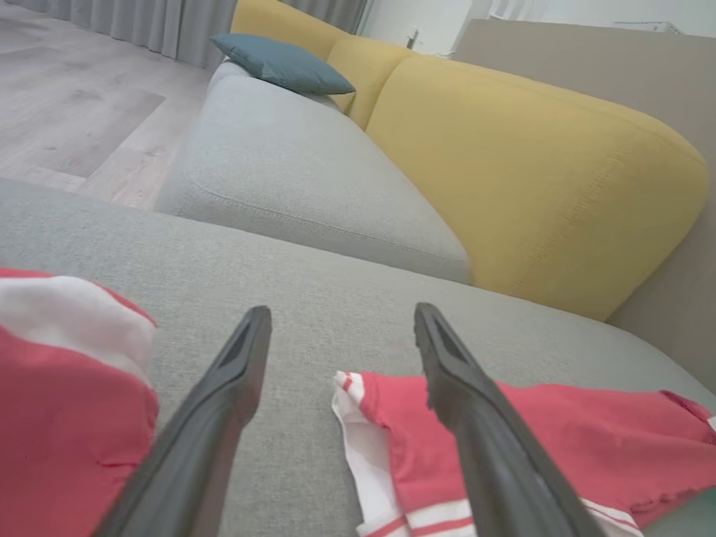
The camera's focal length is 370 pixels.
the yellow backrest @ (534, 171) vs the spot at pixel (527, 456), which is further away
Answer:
the yellow backrest @ (534, 171)
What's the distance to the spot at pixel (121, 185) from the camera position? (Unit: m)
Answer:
approx. 1.049m
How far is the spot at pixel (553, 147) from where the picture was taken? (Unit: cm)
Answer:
approx. 66.8cm
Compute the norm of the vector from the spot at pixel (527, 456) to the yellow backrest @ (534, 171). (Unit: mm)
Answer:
approx. 726mm
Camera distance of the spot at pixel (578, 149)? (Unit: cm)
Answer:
approx. 62.6cm
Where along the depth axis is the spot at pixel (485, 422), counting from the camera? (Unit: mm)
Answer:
approx. 68mm
